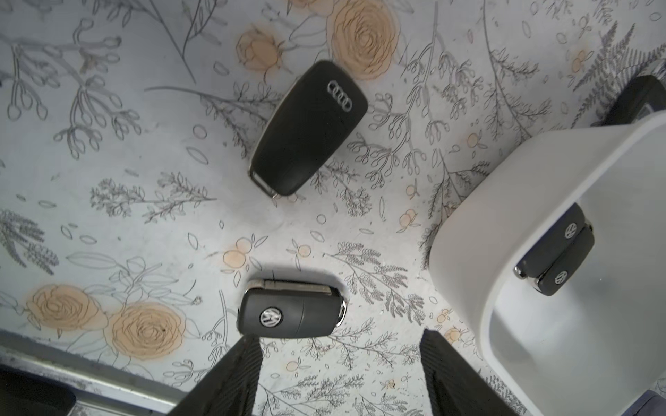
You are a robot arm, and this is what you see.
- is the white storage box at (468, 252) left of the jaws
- no
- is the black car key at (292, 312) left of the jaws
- yes
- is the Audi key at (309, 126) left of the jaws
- yes
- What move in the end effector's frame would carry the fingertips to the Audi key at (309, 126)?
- 0.5 inches to the left, 2.8 inches up, 2.2 inches forward
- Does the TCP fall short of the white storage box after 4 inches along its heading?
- no
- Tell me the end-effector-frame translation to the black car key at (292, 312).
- 1.1 inches to the left, 1.2 inches down, 1.6 inches forward
